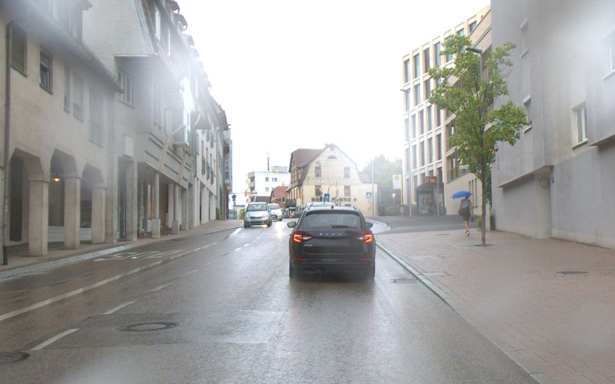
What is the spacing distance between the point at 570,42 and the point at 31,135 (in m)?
16.9

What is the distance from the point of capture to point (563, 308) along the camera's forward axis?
36.1 feet

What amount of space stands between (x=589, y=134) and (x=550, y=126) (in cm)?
448

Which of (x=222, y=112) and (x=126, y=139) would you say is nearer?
(x=126, y=139)

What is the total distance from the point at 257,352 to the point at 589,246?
1560 cm

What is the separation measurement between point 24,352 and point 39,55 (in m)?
17.3

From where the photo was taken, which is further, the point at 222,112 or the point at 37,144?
the point at 222,112

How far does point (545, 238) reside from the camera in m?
25.7

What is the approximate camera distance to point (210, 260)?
21.8 metres

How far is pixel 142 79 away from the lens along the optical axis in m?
35.1

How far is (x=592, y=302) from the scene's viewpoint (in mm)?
11466

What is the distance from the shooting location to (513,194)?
31.7m

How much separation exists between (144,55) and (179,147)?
939cm

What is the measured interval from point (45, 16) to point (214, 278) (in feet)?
40.3

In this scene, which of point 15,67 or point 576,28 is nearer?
point 15,67

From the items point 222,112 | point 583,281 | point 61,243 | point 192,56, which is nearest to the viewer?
point 583,281

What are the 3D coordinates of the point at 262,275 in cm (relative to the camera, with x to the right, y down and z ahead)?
(-100, 174, 1698)

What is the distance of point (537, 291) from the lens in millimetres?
12802

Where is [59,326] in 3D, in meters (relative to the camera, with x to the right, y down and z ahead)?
(-3.34, 1.73, 10.59)

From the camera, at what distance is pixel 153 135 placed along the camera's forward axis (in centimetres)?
3535

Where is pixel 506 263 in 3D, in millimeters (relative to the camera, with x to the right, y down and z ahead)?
(4814, 1637, 18400)

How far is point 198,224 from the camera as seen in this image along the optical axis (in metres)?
52.0

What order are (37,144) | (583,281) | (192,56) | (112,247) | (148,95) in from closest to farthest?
(583,281), (37,144), (112,247), (148,95), (192,56)
